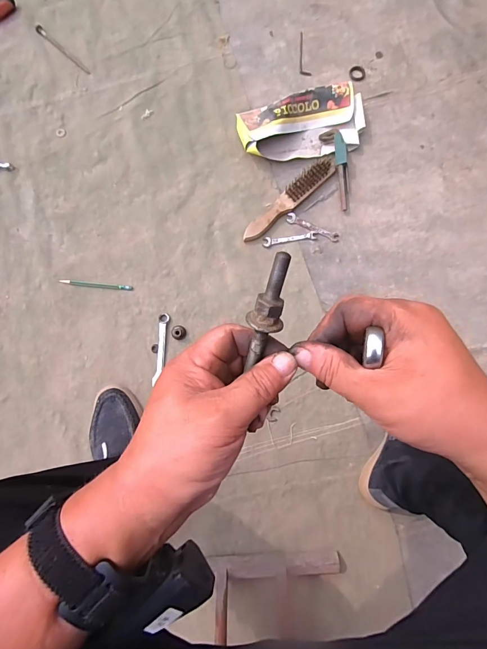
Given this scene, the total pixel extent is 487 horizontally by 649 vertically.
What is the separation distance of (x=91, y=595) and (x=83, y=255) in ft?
2.249

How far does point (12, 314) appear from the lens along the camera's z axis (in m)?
0.728

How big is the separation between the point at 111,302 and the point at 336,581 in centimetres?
69.6

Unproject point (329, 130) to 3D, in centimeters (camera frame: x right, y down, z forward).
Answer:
(19.0, -42.9, 77.3)

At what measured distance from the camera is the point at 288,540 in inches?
26.56

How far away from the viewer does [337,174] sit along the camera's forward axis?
759mm

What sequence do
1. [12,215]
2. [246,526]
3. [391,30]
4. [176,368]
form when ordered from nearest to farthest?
1. [176,368]
2. [246,526]
3. [12,215]
4. [391,30]

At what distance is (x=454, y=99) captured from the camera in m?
0.806

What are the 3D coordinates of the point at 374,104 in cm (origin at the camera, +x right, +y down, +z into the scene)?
(30.1, -50.4, 80.1)

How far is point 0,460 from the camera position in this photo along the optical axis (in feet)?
2.257

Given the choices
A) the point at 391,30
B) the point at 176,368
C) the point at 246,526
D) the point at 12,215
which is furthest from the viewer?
the point at 391,30

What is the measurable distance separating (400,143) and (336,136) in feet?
0.511

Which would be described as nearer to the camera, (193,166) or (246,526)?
(246,526)

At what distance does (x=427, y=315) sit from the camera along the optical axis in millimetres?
202

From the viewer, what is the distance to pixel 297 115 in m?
0.763

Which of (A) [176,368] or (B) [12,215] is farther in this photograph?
(B) [12,215]

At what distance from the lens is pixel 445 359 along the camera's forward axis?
0.627ft

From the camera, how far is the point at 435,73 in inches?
32.14

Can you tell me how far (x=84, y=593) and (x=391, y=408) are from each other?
0.637 ft

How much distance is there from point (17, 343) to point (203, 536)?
539mm

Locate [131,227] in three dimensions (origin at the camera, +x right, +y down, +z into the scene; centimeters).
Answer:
(-24.2, -21.0, 75.7)

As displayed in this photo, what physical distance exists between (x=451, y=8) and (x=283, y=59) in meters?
0.434

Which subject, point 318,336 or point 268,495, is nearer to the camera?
point 318,336
